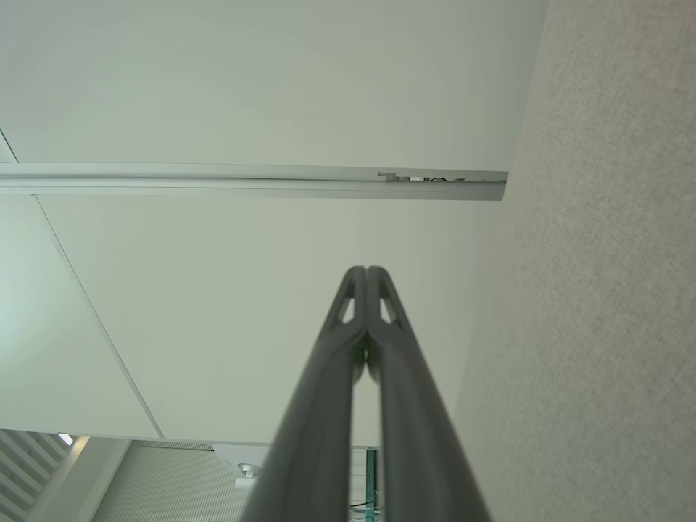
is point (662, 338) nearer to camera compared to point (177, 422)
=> Yes.
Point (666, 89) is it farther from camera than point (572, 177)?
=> No.
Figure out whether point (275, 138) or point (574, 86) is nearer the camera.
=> Point (574, 86).
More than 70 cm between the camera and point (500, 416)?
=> No.
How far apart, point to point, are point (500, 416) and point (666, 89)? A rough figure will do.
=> 32 cm.
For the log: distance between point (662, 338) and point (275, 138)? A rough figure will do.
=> 64 cm.
